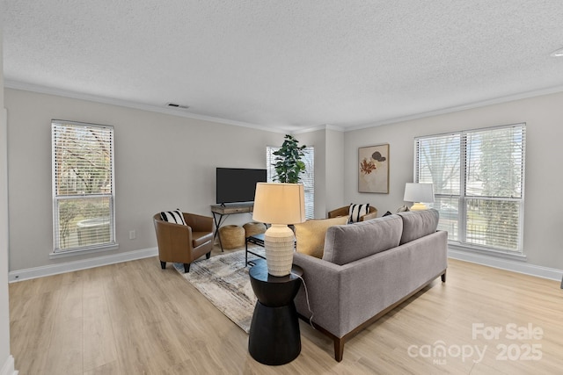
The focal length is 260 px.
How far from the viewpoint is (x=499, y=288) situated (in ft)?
9.84

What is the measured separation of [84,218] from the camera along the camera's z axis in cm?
363

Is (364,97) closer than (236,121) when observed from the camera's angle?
Yes

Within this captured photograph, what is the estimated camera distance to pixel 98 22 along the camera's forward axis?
1.92 meters

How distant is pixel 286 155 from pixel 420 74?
2999 mm

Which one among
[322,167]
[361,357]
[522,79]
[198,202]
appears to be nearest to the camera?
[361,357]

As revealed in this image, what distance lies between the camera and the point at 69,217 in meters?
3.53

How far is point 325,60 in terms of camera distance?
2510 mm

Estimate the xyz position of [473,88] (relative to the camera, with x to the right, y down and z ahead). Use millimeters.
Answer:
(2456, -1270, 3262)

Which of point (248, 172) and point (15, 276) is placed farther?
point (248, 172)

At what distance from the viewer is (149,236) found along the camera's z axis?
418 cm

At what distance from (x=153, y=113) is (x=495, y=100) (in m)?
5.20

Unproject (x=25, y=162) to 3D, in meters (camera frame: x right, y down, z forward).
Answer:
(-3.23, -0.31, 3.23)

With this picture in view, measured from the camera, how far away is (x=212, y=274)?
11.1 ft

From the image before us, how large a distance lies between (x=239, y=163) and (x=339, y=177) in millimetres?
2270

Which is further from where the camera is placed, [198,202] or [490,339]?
[198,202]

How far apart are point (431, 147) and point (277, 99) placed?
2.78 meters

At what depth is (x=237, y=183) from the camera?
16.3ft

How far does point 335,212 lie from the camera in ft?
17.0

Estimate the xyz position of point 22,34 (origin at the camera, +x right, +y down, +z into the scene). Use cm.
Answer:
(-211, -125, 208)

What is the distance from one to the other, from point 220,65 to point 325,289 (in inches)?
93.0

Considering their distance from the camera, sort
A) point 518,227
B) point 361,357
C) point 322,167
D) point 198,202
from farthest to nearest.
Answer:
point 322,167, point 198,202, point 518,227, point 361,357

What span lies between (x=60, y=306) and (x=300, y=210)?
2.69 meters
